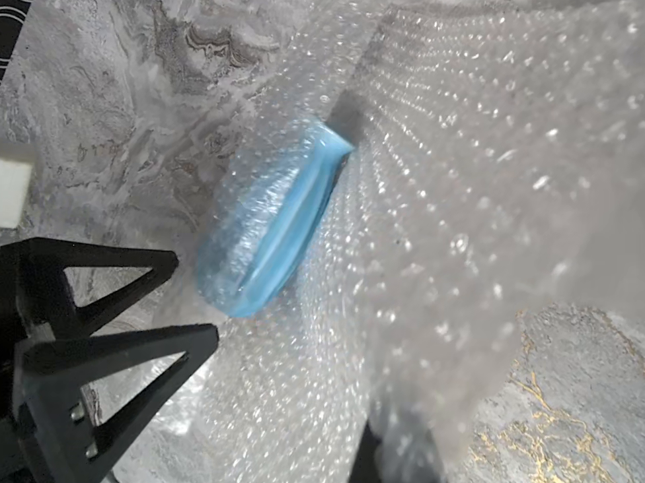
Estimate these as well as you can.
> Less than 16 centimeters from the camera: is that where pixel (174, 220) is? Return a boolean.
False
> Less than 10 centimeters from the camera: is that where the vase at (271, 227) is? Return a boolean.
False
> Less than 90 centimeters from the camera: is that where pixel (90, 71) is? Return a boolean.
True
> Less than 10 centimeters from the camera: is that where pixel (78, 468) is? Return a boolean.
False
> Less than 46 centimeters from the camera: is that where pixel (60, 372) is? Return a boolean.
True
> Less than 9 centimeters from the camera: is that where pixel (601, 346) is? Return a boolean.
False
